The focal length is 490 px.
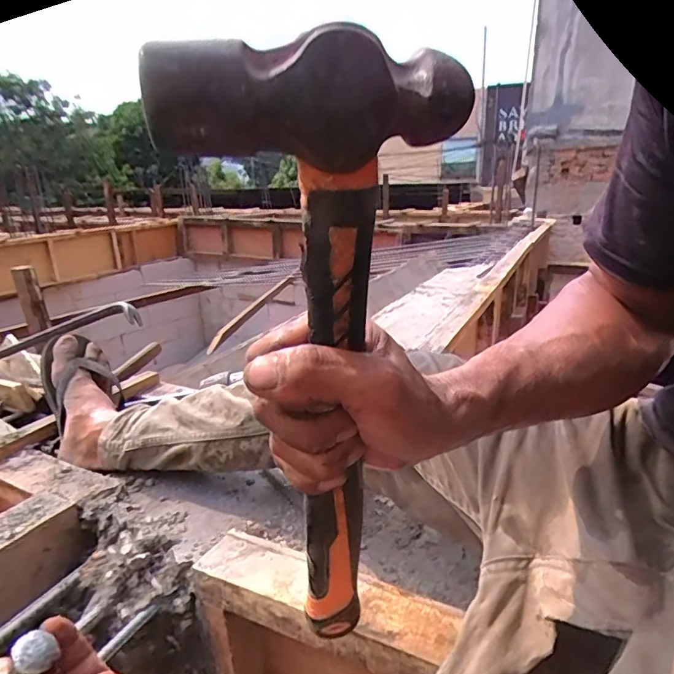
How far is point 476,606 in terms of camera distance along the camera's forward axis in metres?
0.368

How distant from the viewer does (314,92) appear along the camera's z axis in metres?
0.166

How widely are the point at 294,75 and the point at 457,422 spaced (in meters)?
0.188

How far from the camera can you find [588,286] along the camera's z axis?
0.380 meters

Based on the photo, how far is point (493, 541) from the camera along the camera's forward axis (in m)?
0.389

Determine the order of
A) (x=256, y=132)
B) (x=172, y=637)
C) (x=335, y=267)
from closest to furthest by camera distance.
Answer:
(x=256, y=132), (x=335, y=267), (x=172, y=637)

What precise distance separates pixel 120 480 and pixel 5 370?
576mm

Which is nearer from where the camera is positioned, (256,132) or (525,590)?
(256,132)

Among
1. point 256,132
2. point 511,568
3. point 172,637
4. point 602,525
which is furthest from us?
point 172,637

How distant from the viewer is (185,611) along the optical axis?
0.526 metres

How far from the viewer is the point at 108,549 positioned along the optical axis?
0.581 metres

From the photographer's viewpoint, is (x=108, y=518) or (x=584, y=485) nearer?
(x=584, y=485)

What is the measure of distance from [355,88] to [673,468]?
378 millimetres

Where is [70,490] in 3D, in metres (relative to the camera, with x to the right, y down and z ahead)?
(-0.347, 0.201, 0.635)

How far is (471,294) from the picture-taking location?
1.527 meters

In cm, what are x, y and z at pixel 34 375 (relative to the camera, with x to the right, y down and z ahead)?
(-62.8, 8.0, 101.1)

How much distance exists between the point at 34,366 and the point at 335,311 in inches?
40.89

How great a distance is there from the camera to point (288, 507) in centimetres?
62.1

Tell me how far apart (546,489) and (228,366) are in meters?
1.003

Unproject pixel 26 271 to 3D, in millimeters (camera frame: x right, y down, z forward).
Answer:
(-931, -198, 1458)

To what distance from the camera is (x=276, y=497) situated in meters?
0.643

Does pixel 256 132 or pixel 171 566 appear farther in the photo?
pixel 171 566

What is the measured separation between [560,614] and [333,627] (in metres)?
0.153
